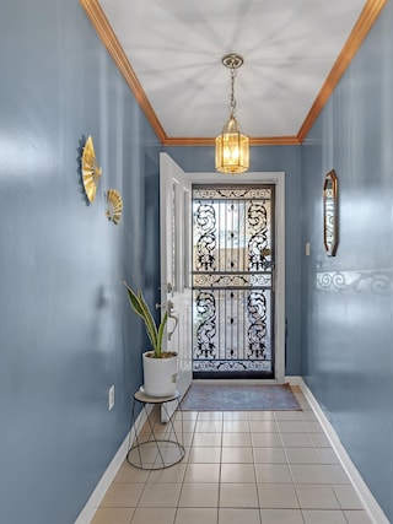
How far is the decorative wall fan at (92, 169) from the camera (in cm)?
192.2
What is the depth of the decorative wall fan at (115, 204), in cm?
233.8
